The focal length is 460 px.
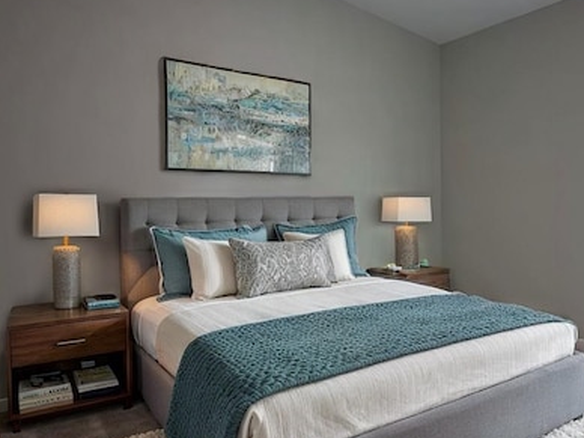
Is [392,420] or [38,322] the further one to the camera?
[38,322]

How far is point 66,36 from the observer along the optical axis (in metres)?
2.99

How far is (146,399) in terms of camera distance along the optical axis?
8.96 ft

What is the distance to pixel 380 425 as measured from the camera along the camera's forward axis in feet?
5.67

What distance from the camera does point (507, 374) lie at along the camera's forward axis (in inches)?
82.6

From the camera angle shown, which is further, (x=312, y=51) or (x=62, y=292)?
(x=312, y=51)

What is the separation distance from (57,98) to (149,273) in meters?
1.28

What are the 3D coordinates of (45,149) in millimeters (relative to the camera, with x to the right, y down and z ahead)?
(-1556, -445, 2958)

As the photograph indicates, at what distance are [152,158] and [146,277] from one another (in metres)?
0.84

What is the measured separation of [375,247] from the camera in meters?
4.43

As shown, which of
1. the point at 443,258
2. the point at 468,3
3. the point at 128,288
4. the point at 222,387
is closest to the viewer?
the point at 222,387

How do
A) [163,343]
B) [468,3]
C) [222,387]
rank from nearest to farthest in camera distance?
1. [222,387]
2. [163,343]
3. [468,3]

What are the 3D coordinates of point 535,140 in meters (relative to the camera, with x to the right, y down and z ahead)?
(2.13, -0.69, 3.87)

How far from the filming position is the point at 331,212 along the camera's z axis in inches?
156

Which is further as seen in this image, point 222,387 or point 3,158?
point 3,158

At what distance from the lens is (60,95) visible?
9.80ft

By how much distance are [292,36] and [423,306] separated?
8.34 feet

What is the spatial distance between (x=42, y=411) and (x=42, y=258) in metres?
0.93

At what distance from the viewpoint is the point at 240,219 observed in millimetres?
3551

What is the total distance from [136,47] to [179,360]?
2208 millimetres

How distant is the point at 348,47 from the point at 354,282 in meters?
2.22

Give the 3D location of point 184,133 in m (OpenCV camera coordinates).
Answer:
(-0.78, -0.64, 3.37)

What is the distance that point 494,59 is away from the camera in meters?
4.17
